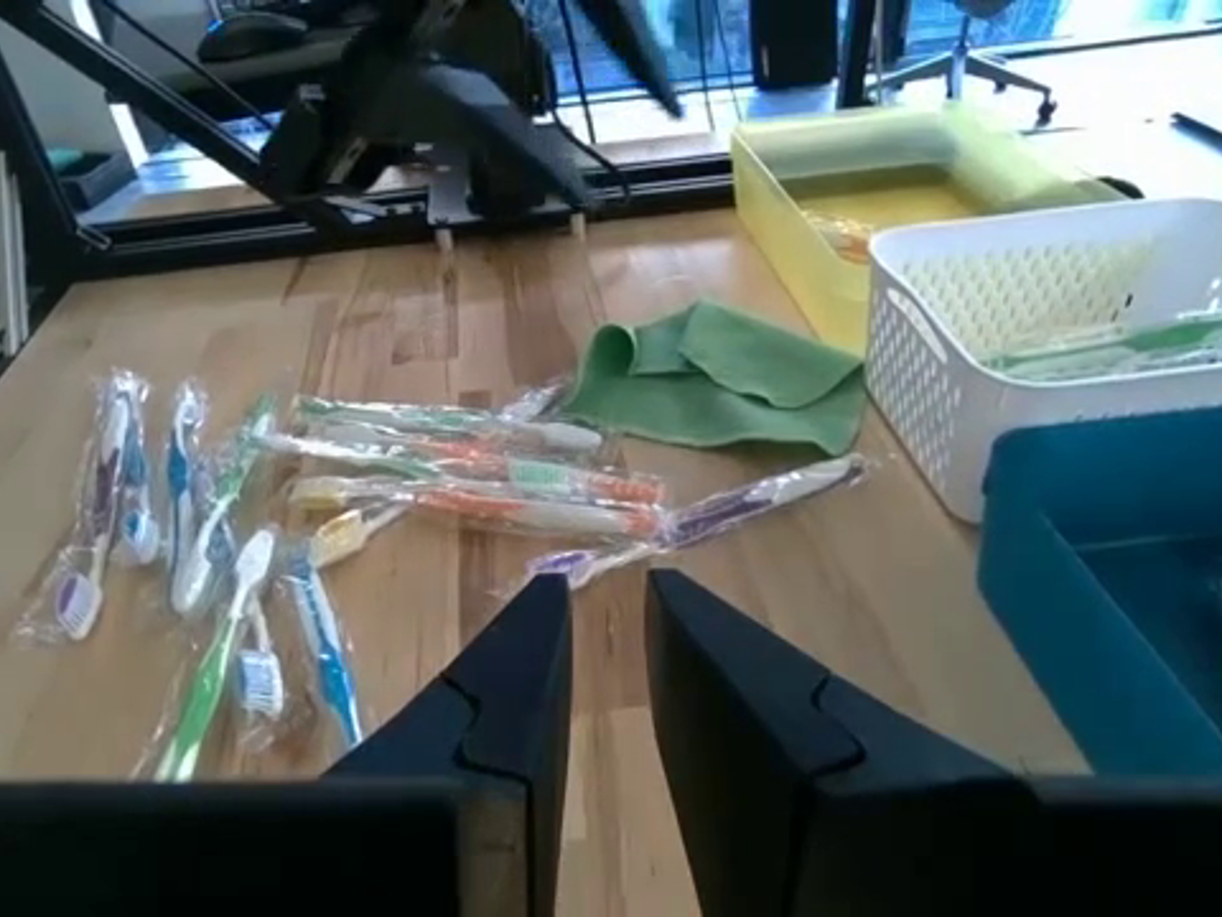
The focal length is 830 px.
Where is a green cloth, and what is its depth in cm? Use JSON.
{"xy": [709, 378], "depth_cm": 47.0}
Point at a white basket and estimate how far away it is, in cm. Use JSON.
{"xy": [1001, 278], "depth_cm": 44.0}
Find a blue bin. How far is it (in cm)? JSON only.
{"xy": [1139, 497], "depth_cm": 34.5}
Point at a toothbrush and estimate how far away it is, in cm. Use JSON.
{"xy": [227, 627], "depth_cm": 35.0}
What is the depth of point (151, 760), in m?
0.32
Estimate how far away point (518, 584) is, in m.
0.37
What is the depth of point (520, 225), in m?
0.66
